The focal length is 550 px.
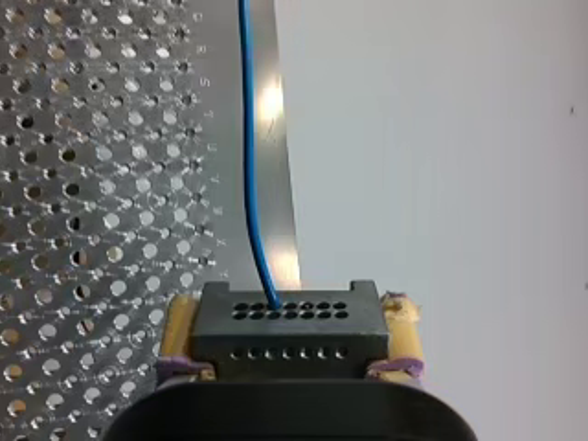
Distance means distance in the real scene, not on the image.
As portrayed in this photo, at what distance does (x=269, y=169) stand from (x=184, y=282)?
92 millimetres

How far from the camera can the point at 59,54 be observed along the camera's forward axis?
328 mm

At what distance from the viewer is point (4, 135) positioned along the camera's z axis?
314 mm

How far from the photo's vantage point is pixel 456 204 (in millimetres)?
425

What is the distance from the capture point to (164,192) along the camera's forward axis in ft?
1.128

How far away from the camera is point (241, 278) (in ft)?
1.177

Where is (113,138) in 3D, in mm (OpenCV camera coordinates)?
(-109, -49, 335)

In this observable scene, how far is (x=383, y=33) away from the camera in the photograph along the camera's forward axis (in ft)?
1.342

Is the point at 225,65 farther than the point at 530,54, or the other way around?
the point at 530,54

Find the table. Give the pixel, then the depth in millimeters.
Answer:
(32, 184), 318 millimeters

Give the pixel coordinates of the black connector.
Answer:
(289, 335)

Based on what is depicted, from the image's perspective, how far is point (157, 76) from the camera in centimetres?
34.5

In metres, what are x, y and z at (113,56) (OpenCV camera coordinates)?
(-0.109, -0.099, 0.336)

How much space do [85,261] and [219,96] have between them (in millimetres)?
133

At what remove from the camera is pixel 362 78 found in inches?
15.88

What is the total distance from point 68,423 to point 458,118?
0.339 meters

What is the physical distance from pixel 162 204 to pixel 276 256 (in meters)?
0.081
